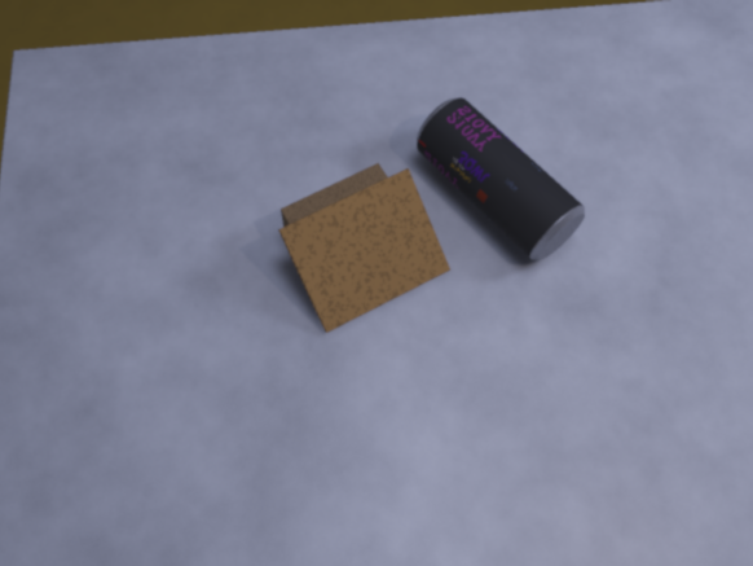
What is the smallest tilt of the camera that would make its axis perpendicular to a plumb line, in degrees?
64°.
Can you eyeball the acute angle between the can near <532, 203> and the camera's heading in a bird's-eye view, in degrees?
44°.
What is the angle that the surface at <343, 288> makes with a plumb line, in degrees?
56°.
